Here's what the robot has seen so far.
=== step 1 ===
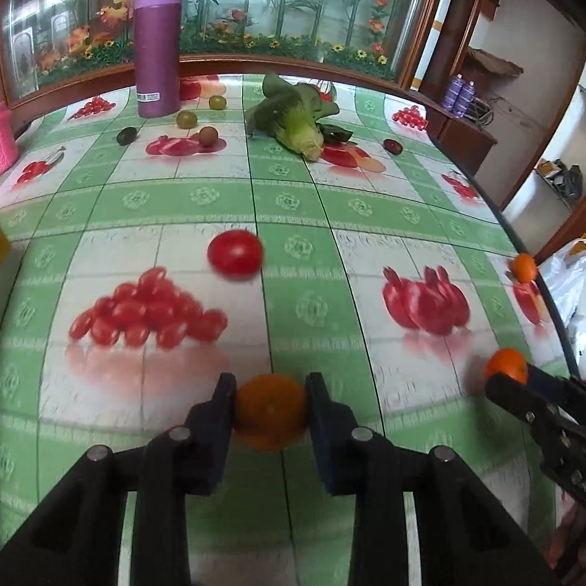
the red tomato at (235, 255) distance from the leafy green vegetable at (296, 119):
19.4 centimetres
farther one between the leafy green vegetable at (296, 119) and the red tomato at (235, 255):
The leafy green vegetable
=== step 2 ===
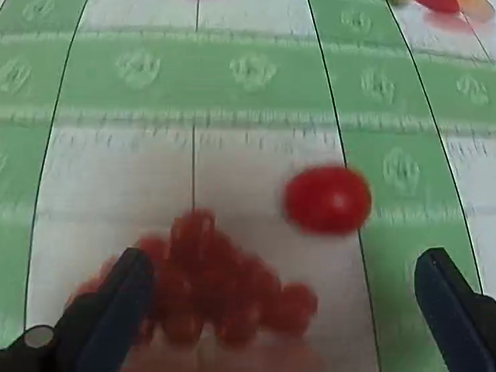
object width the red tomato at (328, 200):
3.4 centimetres
